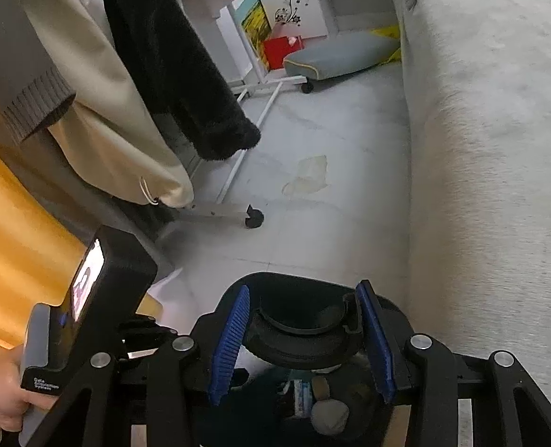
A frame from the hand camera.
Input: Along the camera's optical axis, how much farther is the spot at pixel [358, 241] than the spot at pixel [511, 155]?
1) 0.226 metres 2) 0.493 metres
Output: 2
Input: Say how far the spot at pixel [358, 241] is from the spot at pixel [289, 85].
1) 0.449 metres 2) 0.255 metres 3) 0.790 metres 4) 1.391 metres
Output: 3
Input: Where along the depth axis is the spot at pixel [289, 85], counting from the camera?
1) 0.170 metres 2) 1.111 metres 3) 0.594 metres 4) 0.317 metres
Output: 2
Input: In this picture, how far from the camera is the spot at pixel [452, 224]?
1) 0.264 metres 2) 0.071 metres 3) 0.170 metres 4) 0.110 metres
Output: 3
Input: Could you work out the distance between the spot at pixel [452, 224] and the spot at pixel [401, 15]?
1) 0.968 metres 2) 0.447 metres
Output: 1
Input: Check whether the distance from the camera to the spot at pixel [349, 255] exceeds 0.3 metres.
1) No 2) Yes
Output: 2
